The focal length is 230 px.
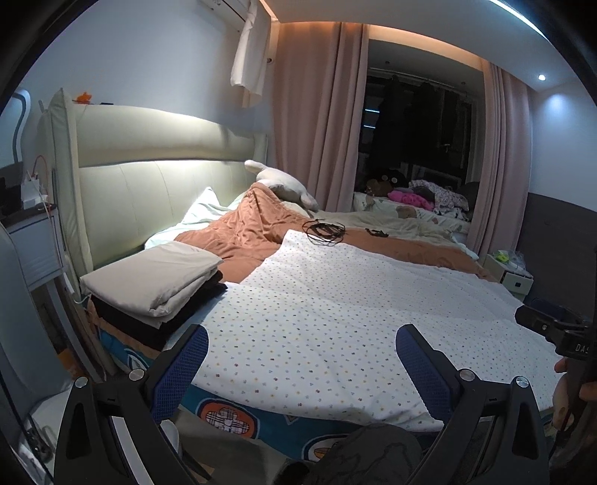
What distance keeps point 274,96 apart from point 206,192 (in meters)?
1.24

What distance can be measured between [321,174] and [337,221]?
569 mm

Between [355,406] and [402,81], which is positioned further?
[402,81]

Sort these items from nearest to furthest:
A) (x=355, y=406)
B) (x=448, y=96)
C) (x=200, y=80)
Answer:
(x=355, y=406), (x=200, y=80), (x=448, y=96)

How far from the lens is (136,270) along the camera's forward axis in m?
0.47

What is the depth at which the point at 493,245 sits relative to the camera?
60.76 inches

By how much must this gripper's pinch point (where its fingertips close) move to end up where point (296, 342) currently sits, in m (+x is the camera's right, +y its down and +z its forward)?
(-0.007, 0.155, 0.373)

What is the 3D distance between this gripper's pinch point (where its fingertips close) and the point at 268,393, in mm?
323

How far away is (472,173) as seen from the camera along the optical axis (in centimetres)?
212.3

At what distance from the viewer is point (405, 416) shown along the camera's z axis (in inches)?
12.82

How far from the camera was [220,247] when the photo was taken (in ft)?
2.98

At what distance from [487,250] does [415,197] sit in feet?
2.81

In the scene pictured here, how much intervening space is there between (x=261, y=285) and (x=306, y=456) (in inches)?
21.02

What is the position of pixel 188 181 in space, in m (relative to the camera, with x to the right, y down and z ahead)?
(-0.580, -0.407, 1.052)

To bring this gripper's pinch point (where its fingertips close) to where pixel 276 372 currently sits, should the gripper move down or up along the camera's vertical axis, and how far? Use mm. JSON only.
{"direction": "down", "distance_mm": 187}

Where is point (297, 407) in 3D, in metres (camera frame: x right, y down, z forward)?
(-0.004, 0.267, 0.353)

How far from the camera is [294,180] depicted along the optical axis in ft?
4.72

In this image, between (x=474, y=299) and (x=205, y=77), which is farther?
(x=205, y=77)

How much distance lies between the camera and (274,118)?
1765 mm

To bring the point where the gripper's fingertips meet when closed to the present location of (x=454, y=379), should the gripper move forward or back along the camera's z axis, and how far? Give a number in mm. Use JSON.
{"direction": "back", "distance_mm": 70}

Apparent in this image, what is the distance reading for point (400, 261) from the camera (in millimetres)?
1058

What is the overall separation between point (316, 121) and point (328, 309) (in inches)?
65.66

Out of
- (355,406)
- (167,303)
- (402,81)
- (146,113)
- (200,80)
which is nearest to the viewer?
(355,406)

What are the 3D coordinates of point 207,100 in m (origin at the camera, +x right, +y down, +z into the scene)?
(-0.615, -1.063, 1.167)

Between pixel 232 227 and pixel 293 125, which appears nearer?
pixel 232 227

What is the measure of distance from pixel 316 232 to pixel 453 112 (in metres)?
2.03

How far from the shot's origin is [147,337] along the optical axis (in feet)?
1.30
